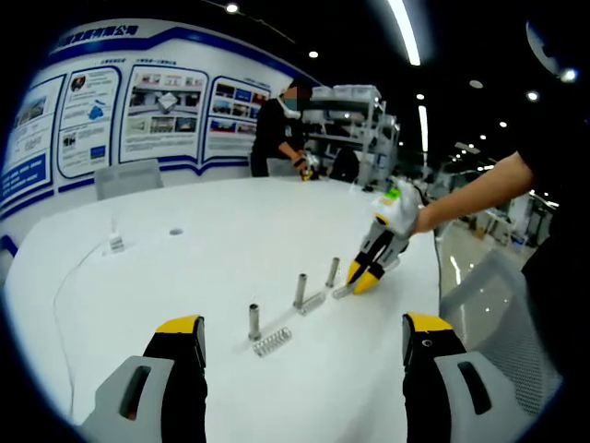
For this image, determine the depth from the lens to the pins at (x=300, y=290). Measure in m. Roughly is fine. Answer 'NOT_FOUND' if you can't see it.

0.27 m

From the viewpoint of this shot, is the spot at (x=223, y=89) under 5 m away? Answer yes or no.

yes

